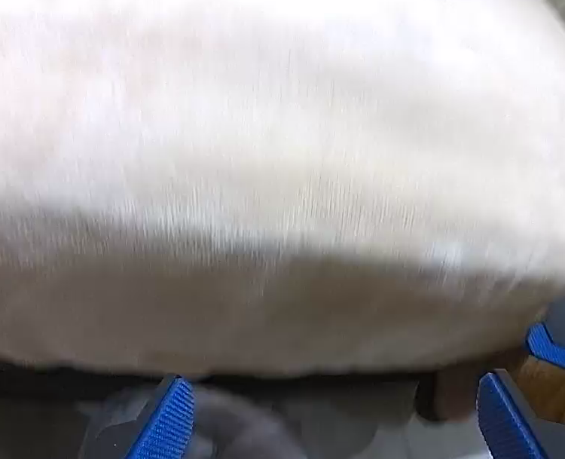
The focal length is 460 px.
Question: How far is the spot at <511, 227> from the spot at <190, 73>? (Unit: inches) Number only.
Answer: 8.0

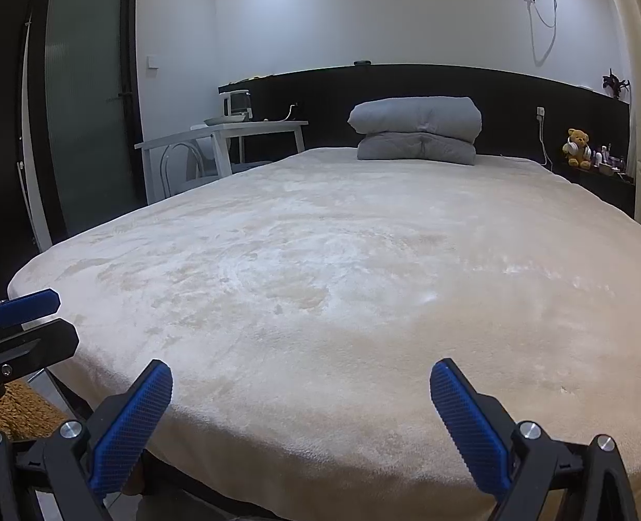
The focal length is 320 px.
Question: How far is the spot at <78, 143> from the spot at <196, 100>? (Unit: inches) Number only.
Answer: 39.5

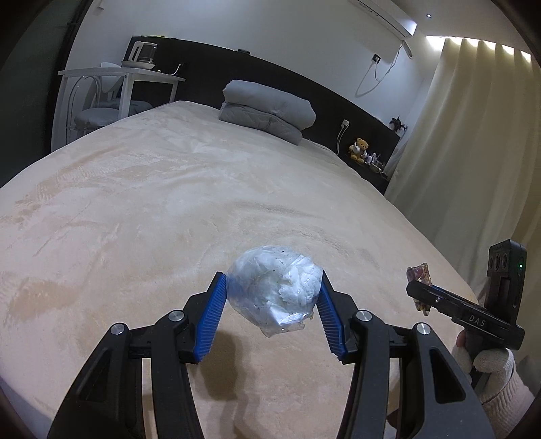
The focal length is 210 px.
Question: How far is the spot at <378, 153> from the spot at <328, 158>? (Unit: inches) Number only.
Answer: 44.4

